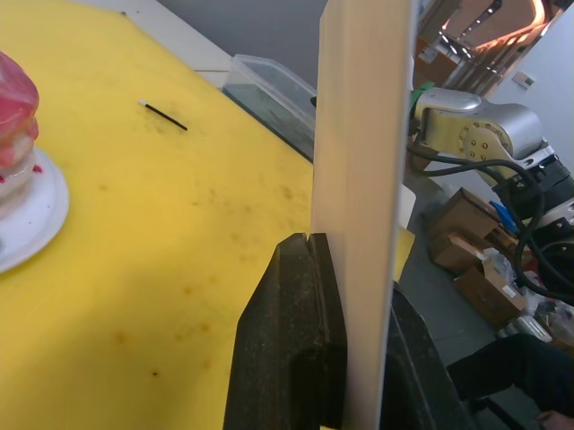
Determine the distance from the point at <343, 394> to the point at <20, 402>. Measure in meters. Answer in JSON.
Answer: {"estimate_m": 0.13}
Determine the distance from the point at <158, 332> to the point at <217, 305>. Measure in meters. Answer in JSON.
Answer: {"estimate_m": 0.04}
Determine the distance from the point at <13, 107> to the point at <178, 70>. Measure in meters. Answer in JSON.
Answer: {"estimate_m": 0.32}
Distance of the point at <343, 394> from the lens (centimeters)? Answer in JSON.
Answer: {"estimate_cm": 6}
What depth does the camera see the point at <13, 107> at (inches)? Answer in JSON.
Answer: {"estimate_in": 6}
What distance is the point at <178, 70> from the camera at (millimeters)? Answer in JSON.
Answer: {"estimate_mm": 439}
